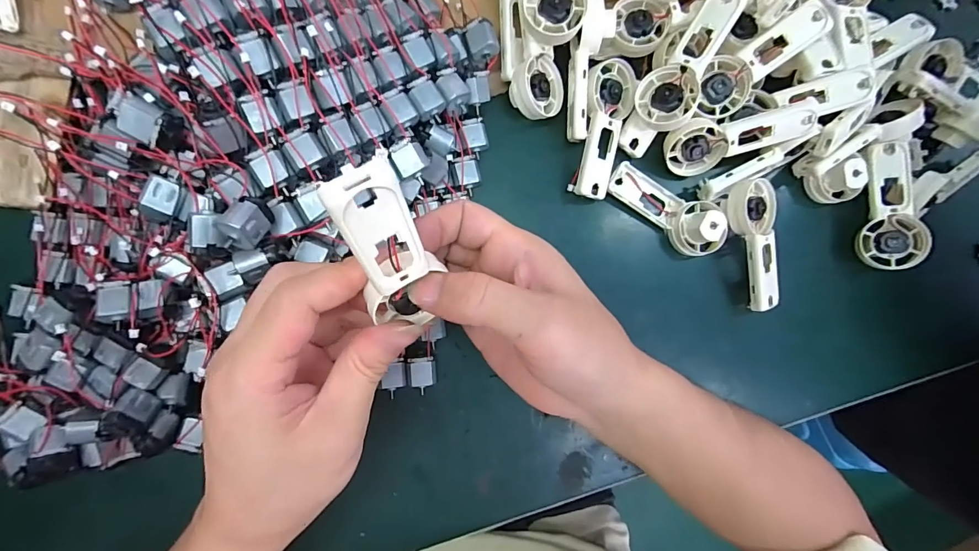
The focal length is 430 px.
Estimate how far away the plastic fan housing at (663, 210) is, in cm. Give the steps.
Opposite edges: (609, 182), (726, 239)
Physical size ≈ 9.5 cm
Size in pixels = √((726 − 609)² + (239 − 182)²) = 130 px
Distance from the camera = focal length × physical size ÷ size in pixels = 430 × 9.5 ÷ 130 = 31.4 cm
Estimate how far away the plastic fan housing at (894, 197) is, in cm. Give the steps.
Opposite edges: (870, 145), (901, 270)
Physical size ≈ 9.5 cm
Size in pixels = √((901 − 870)² + (270 − 145)²) = 129 px
Distance from the camera = focal length × physical size ÷ size in pixels = 430 × 9.5 ÷ 129 = 31.7 cm
